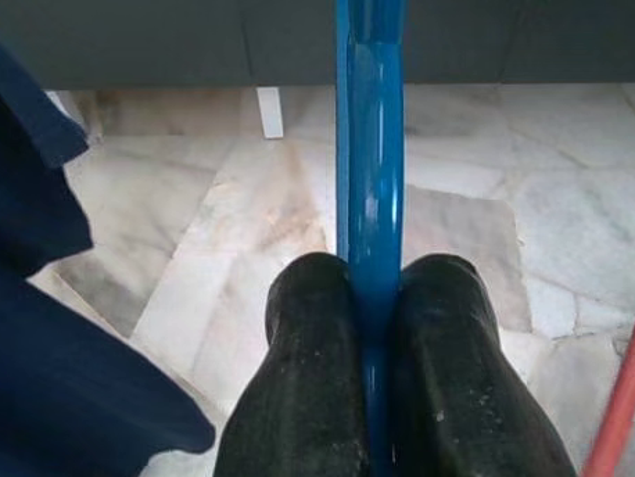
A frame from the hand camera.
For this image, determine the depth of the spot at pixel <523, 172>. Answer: about 38.6 in
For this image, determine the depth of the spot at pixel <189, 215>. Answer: about 37.8 in
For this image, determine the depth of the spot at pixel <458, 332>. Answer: about 2.8 in
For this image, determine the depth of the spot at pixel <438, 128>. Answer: about 41.2 in
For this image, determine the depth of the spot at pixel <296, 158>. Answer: about 40.1 in
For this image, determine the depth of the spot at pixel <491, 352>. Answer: about 2.6 in
